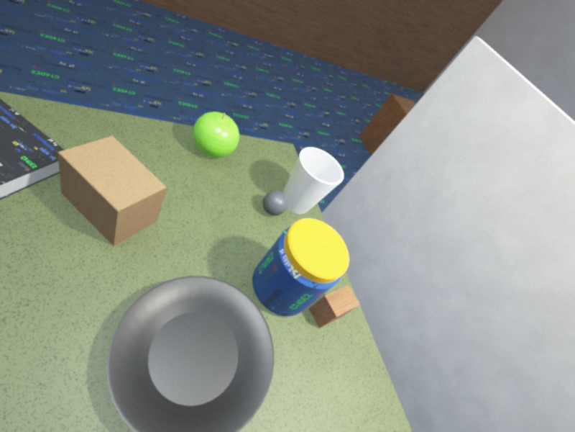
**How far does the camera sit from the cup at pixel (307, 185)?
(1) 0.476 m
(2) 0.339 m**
(1)

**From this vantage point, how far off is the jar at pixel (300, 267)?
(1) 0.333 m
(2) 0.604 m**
(1)

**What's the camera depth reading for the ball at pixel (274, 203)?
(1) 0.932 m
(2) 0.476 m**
(2)

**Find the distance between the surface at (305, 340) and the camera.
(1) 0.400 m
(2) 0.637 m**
(1)

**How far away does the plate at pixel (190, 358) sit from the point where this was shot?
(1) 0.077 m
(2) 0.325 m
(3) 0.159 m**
(2)

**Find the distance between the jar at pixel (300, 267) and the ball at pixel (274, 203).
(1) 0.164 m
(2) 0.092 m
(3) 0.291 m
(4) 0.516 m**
(1)

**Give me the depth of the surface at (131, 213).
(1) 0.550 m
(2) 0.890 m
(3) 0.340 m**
(3)

